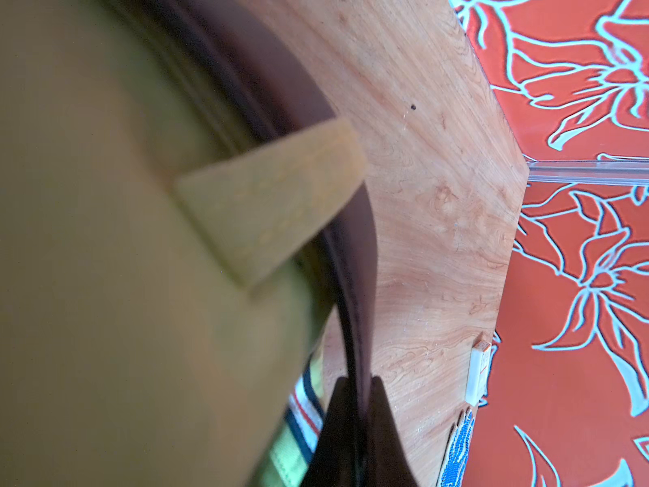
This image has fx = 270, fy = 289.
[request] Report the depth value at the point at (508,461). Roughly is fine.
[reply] Estimated at 55 centimeters.
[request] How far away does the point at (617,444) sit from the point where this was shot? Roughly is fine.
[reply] The camera is 43 centimeters from the point at (617,444).
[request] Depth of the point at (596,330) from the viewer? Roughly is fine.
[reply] It's 47 centimeters away.
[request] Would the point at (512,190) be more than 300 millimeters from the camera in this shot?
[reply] yep
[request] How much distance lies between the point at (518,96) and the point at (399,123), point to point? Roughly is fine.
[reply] That's roughly 30 centimeters.
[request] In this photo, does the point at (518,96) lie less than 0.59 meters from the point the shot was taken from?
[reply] yep
